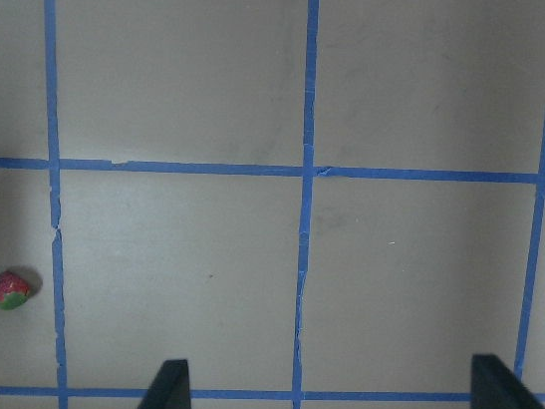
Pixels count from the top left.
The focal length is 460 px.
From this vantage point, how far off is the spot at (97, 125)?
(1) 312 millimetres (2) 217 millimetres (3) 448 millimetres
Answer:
(3)
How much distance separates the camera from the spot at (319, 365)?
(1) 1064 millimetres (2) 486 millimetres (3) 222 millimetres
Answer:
(2)
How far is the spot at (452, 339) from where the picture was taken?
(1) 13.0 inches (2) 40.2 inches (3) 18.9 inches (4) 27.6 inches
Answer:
(3)
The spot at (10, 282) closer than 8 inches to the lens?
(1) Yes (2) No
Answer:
(2)
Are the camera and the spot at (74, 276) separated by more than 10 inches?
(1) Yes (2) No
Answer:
(1)
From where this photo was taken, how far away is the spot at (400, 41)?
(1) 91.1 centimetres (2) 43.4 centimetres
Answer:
(2)
